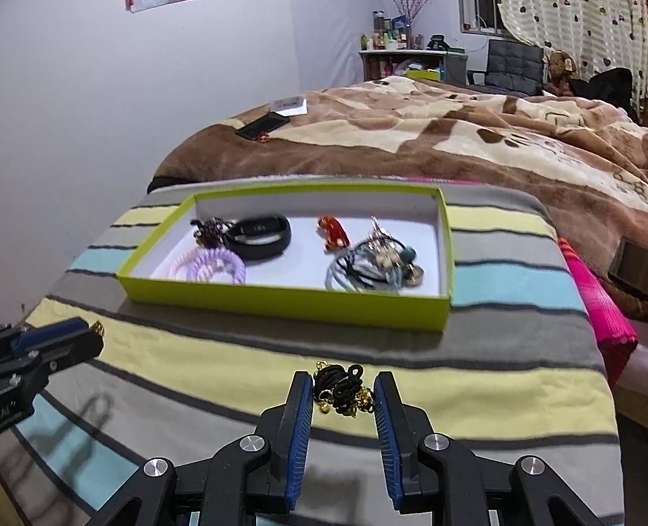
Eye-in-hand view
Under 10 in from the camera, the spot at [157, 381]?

yes

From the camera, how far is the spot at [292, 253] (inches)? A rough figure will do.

Approximately 11 in.

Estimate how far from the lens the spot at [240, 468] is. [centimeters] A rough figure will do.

6 cm, roughly.

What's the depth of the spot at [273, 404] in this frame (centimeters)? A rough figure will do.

Looks like 17 cm.

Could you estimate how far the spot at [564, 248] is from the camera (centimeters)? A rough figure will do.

Somewhere near 31 cm.

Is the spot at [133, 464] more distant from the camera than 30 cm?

no

